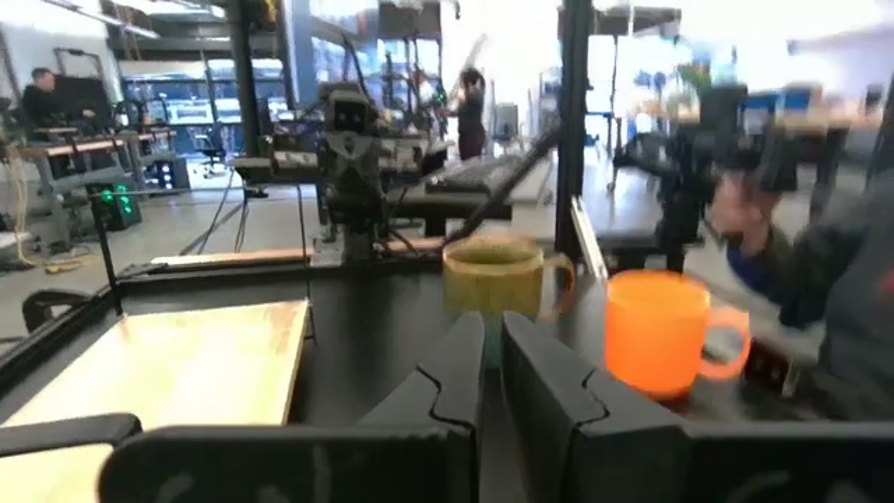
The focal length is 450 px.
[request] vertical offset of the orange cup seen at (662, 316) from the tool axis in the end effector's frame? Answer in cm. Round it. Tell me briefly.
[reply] Move 12 cm down.
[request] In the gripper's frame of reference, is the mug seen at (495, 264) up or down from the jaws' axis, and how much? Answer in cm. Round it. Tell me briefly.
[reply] It's 11 cm down in the gripper's frame.
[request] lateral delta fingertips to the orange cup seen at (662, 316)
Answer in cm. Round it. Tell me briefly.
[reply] Roughly 17 cm to the right.
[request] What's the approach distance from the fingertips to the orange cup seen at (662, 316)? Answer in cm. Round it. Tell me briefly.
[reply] Approx. 24 cm.
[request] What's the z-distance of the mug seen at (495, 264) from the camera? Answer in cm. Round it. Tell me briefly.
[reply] The depth is 46 cm.
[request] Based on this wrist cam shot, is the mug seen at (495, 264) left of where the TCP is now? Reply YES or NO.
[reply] NO.
